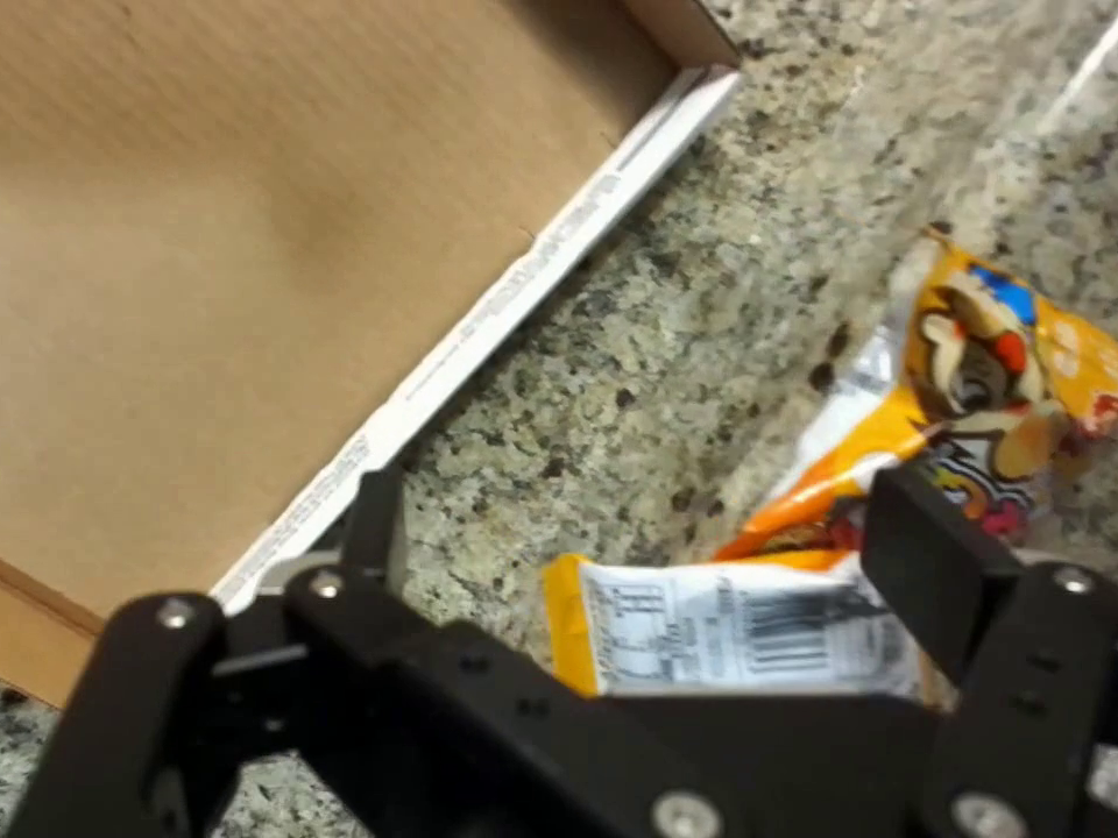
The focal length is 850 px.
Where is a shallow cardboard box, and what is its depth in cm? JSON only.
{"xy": [127, 225], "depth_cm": 29.5}
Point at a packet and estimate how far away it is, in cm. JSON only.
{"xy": [985, 391], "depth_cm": 21.7}
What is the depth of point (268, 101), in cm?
29.2
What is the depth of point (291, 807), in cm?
38.2
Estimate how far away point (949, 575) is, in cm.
13.4
